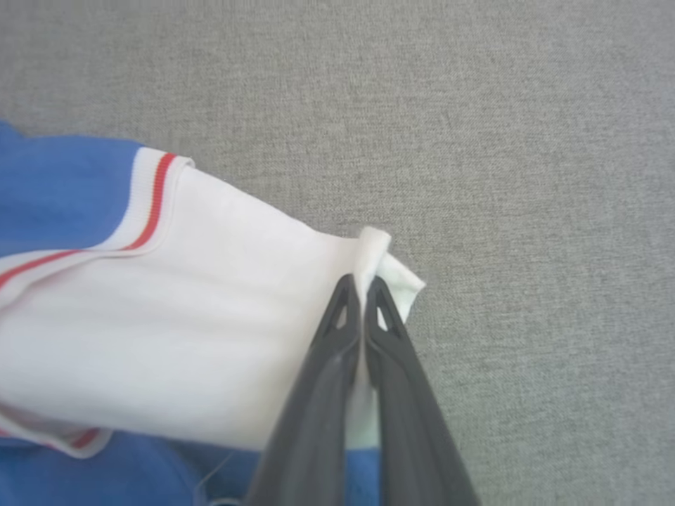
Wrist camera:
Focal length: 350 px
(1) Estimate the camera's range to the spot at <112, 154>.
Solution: Approx. 12.7 cm
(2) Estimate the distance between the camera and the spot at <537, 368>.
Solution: Approx. 12.3 cm
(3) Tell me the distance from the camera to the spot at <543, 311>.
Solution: Approx. 12.7 cm
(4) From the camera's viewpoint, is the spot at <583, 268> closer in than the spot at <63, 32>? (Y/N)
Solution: Y
